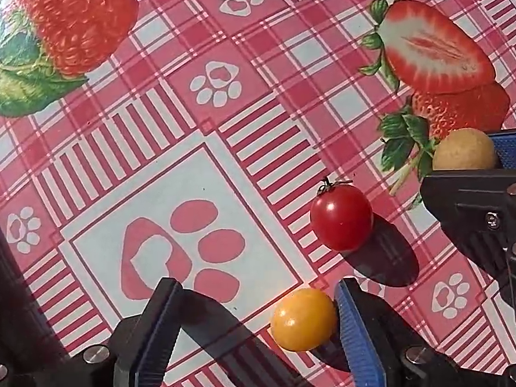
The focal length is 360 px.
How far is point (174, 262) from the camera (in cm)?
12.3
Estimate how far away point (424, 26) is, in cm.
13.6
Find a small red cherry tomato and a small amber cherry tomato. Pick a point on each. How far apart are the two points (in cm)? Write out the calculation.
Small red cherry tomato: pixel (340, 212), depth ≈ 10.9 cm
Small amber cherry tomato: pixel (305, 319), depth ≈ 11.2 cm
Gap across the image ≈ 3.7 cm
Depth gap = 11.2 - 10.9 = 0.3 cm
Total distance = sqrt(gap across the image^2 + depth gap^2) = sqrt(3.7^2 + 0.3^2) = 3.7 cm
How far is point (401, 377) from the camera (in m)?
0.069
